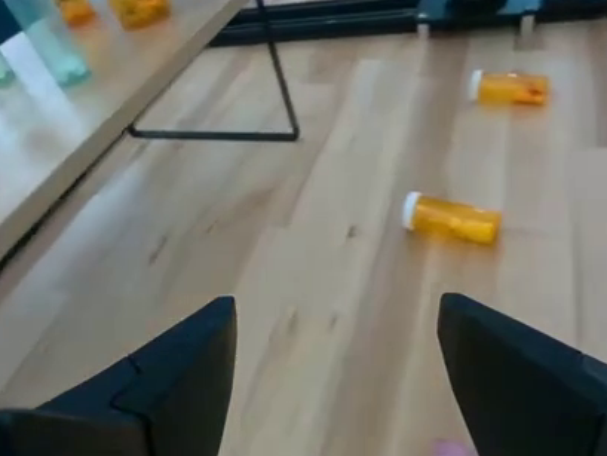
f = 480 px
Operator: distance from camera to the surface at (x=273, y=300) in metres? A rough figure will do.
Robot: 0.33 m
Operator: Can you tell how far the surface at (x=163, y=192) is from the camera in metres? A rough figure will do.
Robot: 0.45 m
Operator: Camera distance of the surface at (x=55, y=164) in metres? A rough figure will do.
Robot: 0.23 m
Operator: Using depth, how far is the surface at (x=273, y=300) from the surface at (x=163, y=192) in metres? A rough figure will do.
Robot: 0.18 m
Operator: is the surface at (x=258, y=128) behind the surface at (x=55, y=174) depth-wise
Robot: Yes
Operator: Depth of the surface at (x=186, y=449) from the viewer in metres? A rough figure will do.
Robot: 0.07 m
